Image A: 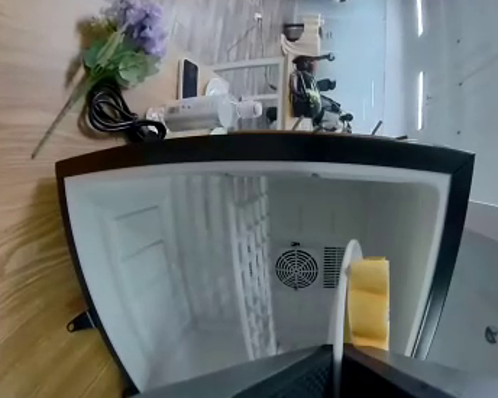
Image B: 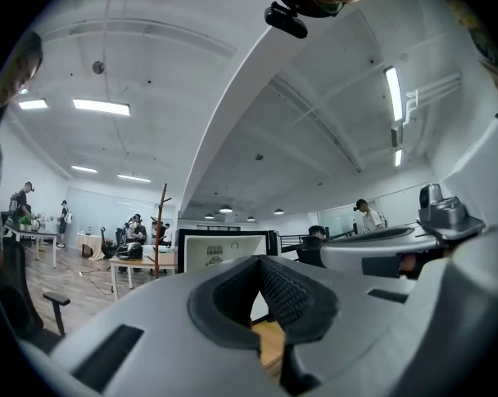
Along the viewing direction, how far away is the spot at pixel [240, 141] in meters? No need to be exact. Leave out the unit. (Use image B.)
3.0
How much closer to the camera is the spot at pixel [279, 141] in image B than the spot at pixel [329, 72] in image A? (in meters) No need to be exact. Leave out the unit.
1.4
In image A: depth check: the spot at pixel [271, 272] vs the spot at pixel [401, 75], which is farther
spot at pixel [401, 75]
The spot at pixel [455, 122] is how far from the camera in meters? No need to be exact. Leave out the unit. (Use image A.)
2.9
